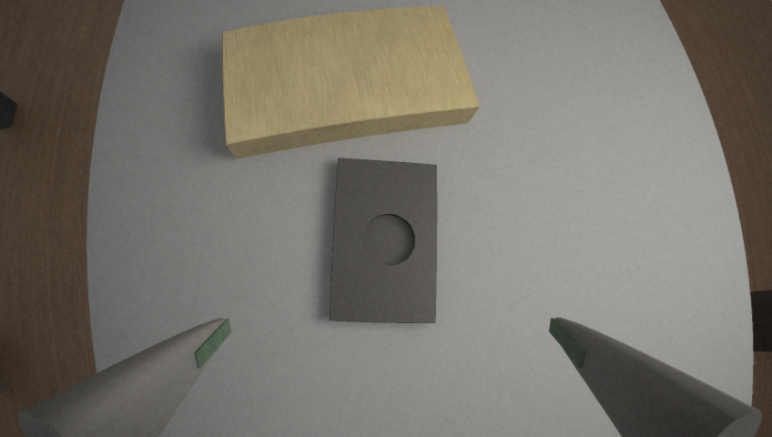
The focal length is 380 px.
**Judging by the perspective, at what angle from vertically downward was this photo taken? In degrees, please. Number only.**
13

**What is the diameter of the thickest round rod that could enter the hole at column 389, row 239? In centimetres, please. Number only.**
3.5

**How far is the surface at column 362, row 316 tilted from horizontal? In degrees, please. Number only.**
1

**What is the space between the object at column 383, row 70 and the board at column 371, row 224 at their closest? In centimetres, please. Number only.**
1.6

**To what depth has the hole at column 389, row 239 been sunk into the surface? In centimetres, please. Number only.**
0.6

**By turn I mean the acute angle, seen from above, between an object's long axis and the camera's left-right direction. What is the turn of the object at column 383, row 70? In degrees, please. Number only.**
12

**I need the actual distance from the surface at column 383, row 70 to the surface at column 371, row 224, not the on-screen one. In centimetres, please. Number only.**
10.9

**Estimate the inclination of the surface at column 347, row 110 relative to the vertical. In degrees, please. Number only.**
90

